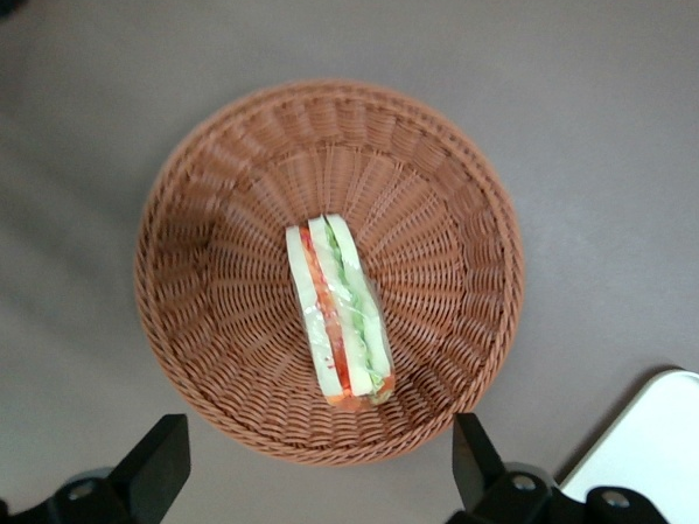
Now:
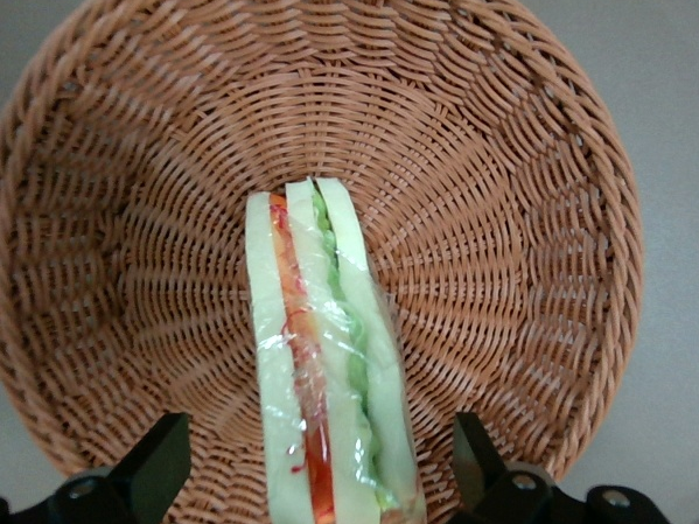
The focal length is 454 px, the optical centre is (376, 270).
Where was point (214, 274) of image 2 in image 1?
[267, 279]
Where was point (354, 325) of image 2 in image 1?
[354, 297]
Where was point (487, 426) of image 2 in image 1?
[446, 361]
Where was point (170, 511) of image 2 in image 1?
[253, 425]
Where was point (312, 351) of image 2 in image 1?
[332, 312]
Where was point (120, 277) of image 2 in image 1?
[208, 286]
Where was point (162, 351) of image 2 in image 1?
[237, 330]
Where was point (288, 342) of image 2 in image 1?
[320, 309]
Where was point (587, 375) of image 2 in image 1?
[497, 320]
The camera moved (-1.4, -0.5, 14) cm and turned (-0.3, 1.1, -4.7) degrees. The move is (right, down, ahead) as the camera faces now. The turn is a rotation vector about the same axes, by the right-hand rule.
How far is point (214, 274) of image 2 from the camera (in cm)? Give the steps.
Same point in image 1: (267, 279)
Lens distortion: small
Corrected for the turn = (267, 279) rotated by (0.3, -1.1, 4.7) degrees = (257, 267)
Parallax in x = 257 - 214 = 43 px
Pixels from centre = 257 - 376 = -119 px
Depth = (focal length * move right - pixels from centre * move ahead) / parallax = (454 * (-1.4) - (-119) * 14) / 43 = (-635.6 - (-1666)) / 43 = 1030.4 / 43 = 24.0 cm
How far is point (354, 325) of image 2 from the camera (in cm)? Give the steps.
Same point in image 1: (354, 297)
Lens distortion: small
Corrected for the turn = (354, 297) rotated by (0.3, -1.1, 4.7) degrees = (343, 292)
Parallax in y = 292 - 325 = -33 px
Pixels from centre = 292 - 270 = 22 px
Depth = (focal length * move down - pixels from centre * move ahead) / parallax = (454 * (-0.5) - 22 * 14) / (-33) = (-227 - 308) / (-33) = -535 / (-33) = 16.2 cm
